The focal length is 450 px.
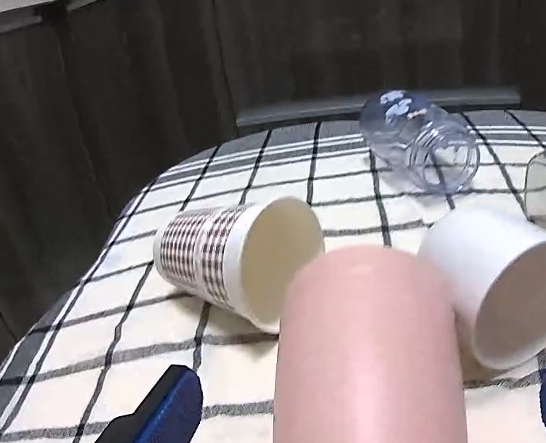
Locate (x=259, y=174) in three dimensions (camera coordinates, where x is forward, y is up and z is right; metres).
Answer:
(0.458, 0.048, -0.015)

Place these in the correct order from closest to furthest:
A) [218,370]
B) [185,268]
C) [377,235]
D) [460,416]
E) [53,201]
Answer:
[460,416], [218,370], [185,268], [377,235], [53,201]

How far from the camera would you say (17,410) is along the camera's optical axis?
224 mm

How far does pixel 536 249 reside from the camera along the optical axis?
6.21 inches

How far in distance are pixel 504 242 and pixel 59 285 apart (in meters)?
0.92

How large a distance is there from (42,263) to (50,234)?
0.222ft

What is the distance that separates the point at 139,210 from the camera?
1.463 ft

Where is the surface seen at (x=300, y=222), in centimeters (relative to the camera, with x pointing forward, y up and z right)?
(25.2, -0.1, 1.5)

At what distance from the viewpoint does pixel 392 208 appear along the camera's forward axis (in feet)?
1.14

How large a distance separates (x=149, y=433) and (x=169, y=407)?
0.41 inches

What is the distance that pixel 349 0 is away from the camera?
0.76m

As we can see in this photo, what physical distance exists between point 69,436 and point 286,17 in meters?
0.79

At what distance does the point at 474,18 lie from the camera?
0.73 meters

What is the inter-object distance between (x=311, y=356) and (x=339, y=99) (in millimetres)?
792

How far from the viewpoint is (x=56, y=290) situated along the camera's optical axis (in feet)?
2.84

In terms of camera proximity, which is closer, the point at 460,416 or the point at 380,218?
the point at 460,416

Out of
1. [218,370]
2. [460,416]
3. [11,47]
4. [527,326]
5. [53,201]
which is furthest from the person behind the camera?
[53,201]

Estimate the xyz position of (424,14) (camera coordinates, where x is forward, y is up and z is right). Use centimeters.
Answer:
(74.8, 40.0, 26.9)

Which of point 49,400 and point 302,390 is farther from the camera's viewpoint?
point 49,400

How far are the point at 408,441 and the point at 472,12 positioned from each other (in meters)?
0.84

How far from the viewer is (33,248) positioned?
80.9 centimetres

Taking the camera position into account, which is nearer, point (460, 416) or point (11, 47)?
point (460, 416)

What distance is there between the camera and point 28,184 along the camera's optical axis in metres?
0.81
